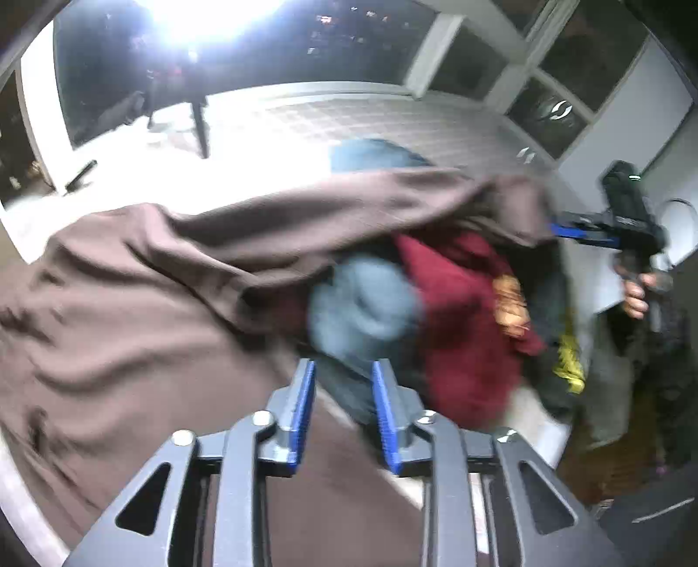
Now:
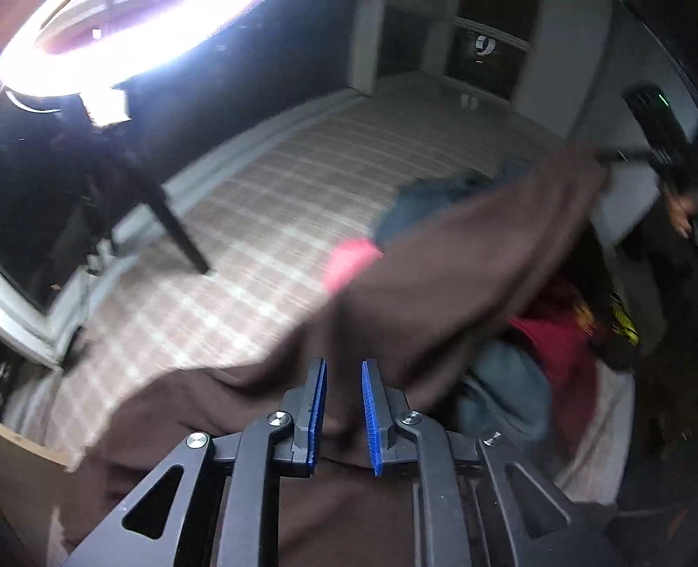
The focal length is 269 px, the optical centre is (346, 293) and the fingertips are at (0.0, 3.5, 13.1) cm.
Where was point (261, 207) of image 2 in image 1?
[270, 134]
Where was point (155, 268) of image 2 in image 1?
[172, 146]
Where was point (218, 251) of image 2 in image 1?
[221, 149]
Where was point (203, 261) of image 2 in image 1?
[206, 152]
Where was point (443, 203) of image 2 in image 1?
[396, 155]
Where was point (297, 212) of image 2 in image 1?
[294, 145]
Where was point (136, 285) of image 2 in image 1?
[153, 152]
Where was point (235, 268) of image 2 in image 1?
[227, 161]
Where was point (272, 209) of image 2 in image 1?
[278, 138]
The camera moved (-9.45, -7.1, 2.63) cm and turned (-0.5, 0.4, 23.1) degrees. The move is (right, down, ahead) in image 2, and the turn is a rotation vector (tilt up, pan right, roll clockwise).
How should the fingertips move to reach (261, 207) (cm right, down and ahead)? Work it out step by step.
Same point in image 1: (270, 134)
Lens distortion: too large to triangulate
Depth by eye ≈ 31.0 cm
Right of the camera ≈ -10.6 cm
Down from the camera ≈ -10.7 cm
From the fingertips = (right, down, depth) - fingertips = (-10.6, -10.7, 31.0) - (0.0, 3.5, 13.1) = (-10.6, -14.2, 17.9) cm
Would closing now pinch that exact spot? no
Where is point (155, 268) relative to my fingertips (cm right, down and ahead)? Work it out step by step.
Same point in image 1: (172, 146)
Lens distortion: too large to triangulate
Depth by eye ≈ 25.2 cm
Right of the camera ≈ -21.9 cm
Down from the camera ≈ -2.9 cm
From the fingertips = (right, down, depth) - fingertips = (-21.9, -2.9, 25.2) - (0.0, 3.5, 13.1) = (-21.9, -6.4, 12.1) cm
Would closing now pinch that exact spot? no
